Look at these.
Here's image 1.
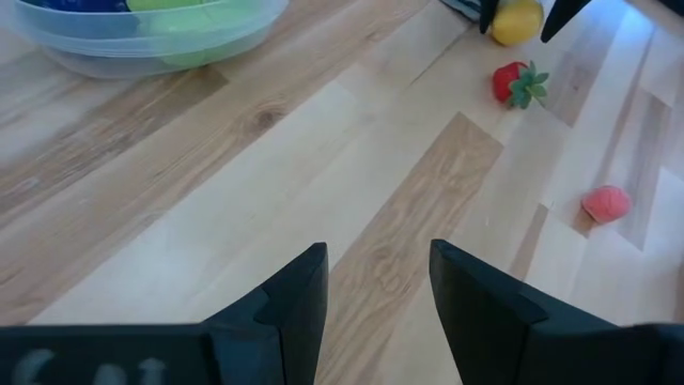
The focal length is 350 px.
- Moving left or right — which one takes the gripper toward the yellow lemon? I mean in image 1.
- right
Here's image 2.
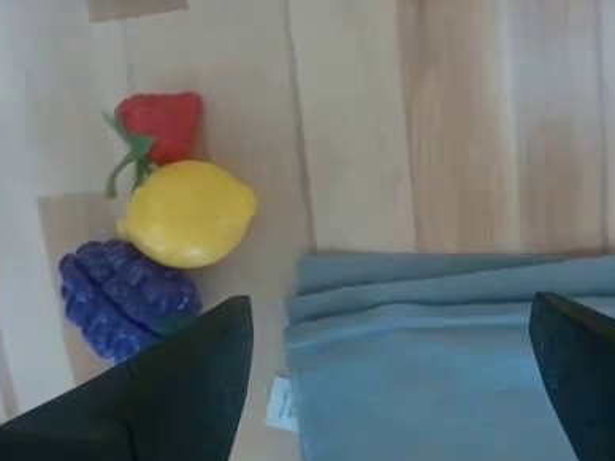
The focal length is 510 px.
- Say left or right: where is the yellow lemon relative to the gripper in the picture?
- left
